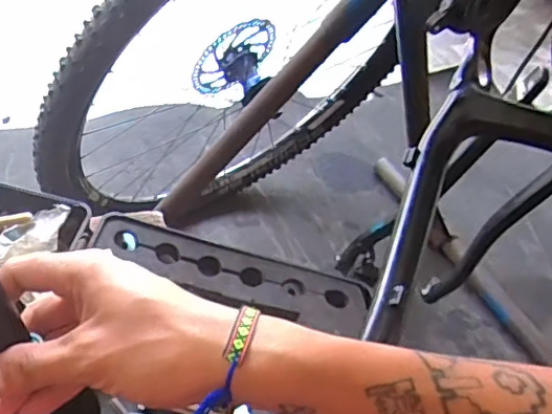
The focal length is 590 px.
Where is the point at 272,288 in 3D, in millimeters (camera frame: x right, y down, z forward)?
(-5, 69, 503)

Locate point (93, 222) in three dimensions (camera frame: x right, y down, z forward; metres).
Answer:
(-0.164, 0.014, 0.507)

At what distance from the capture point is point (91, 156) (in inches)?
46.77

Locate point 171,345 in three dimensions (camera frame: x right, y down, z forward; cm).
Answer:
(-4.8, 6.3, 26.1)

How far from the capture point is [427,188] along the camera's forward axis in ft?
1.48

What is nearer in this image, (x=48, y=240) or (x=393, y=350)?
(x=393, y=350)

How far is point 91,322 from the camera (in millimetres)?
275

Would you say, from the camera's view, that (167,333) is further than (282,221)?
No

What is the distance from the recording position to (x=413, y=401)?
0.27m

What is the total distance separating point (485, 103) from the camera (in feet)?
1.55

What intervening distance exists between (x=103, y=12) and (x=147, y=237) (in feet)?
0.83

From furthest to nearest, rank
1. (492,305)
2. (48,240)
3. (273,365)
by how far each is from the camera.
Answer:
1. (492,305)
2. (48,240)
3. (273,365)

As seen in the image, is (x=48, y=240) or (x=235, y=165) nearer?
(x=48, y=240)

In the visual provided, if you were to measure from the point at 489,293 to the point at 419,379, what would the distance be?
0.96 meters

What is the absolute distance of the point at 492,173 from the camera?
1.49 m

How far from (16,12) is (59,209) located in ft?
4.30

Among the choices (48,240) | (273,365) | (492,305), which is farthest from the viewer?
(492,305)

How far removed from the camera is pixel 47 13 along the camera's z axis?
156.7cm

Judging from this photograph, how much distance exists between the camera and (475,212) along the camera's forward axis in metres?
1.57

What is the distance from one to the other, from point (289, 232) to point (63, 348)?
0.94 metres

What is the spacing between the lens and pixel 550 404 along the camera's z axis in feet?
0.90

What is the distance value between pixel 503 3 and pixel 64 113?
462 millimetres

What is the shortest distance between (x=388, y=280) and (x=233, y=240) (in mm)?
756
